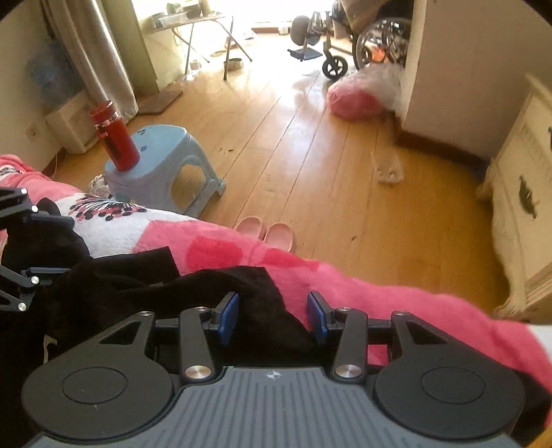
Q: From the camera's point of view, is the fleecy pink-and-white floral blanket seen at column 213, row 241 or the grey curtain seen at column 100, row 55 farther away? Answer in a sentence.
A: The grey curtain is further away.
Q: the depth at the blue plastic stool seen at column 166, row 165, in cm? Tell me briefly.
A: About 61.6 centimeters from the camera.
Q: Need depth of the wooden plank floor seen at column 311, row 155 from the camera. Give it in cm. Answer in a sentence.
A: The camera is 92.4 centimeters from the wooden plank floor seen at column 311, row 155.
Q: Need depth of the red bottle seen at column 116, row 135 from the camera. Give it in cm. Tell me briefly.
A: Somewhere near 51.2 centimeters.
Q: What's the camera depth reading for the point at column 164, row 95, in cm? Tell me briefly.
A: Approximately 133.7 centimeters.
Q: Verify: the point at column 178, row 116 has smaller depth from the camera than the point at column 409, row 108. Reply YES or NO.
A: NO
Q: Is distance camera to the point at column 188, row 42 smaller than 90 centimeters? Reply YES or NO.
A: NO
Q: Tell me if the point at column 61, row 266 is beyond 30 centimeters from the camera. Reply YES or NO.
A: NO
